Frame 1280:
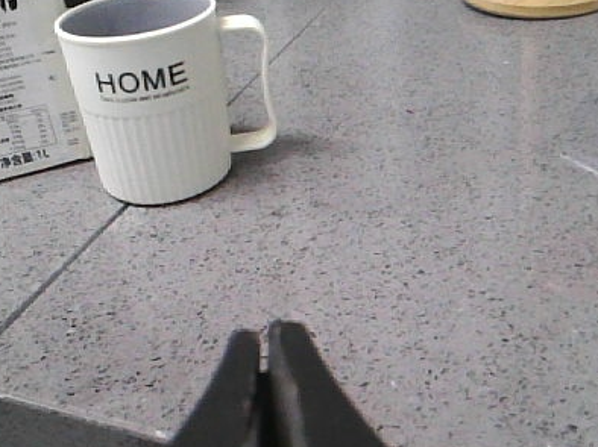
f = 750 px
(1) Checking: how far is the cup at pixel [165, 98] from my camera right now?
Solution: Maybe 0.360 metres.
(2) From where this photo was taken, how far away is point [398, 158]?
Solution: It's about 0.419 metres away.
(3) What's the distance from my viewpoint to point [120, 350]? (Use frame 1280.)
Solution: Approximately 0.305 metres.
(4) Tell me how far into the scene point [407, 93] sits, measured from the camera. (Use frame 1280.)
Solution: It's 0.490 metres away.
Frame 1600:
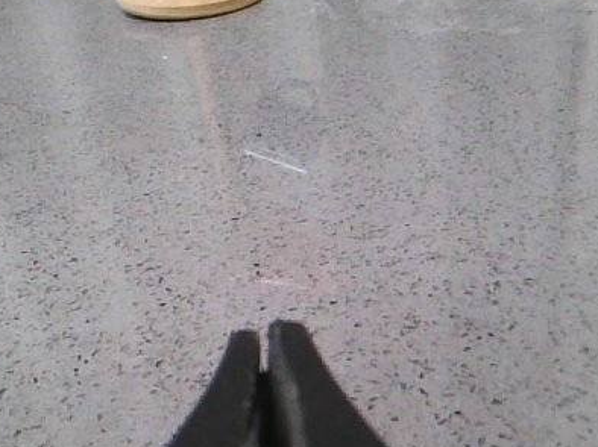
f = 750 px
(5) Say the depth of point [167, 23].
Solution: Maybe 0.567 metres.
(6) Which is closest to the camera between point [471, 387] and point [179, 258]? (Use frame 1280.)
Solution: Closer: point [471, 387]
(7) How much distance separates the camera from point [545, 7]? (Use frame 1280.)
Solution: Maybe 0.571 metres.
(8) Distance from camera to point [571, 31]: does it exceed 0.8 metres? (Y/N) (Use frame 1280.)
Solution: N
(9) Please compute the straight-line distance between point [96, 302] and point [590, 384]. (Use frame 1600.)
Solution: Just about 0.160 metres.
